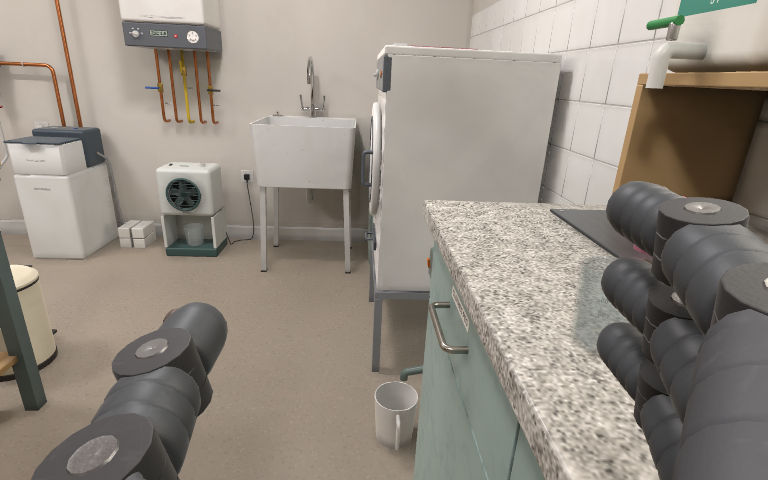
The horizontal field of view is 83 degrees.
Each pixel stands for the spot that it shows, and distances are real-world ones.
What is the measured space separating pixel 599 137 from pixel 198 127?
246.0 cm

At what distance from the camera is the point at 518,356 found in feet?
1.189

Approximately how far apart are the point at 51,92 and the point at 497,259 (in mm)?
3239

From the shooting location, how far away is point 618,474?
0.256 meters

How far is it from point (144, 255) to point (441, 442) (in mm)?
2611

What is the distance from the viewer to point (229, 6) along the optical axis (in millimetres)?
2613

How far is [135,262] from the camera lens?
8.718ft

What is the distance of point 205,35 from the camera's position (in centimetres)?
239.4

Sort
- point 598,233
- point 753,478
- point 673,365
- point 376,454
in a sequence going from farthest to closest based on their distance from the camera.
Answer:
point 376,454 → point 598,233 → point 673,365 → point 753,478

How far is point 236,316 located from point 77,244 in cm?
126.3

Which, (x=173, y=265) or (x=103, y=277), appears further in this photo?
(x=173, y=265)

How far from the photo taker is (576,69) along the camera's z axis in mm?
1389

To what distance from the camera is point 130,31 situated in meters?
2.367

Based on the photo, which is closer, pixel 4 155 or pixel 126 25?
pixel 126 25

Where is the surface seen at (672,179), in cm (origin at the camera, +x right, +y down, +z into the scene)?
(51.4, -10.8, 78.0)

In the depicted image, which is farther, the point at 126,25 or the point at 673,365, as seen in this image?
the point at 126,25

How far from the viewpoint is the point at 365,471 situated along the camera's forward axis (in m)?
1.318

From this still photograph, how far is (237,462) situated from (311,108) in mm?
2086

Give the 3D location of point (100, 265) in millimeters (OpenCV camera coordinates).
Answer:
(-1682, 151, 2596)

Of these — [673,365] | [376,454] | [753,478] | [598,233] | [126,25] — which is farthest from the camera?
[126,25]

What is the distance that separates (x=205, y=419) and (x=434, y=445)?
102.3cm

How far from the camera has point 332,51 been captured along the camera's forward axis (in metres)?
2.728

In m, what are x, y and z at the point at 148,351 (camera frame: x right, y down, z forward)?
(-0.060, 0.029, 0.112)
